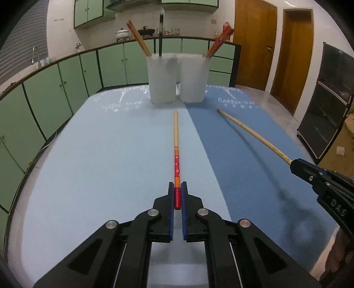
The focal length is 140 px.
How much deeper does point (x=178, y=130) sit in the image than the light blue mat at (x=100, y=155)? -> 4.7 cm.
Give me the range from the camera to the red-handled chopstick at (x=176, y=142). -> 21.6 cm.
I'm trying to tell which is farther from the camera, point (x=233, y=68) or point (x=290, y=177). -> Point (x=233, y=68).
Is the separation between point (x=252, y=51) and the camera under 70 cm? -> No.
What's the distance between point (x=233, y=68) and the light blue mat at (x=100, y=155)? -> 204.8 cm.
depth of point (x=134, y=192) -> 15.9 cm.
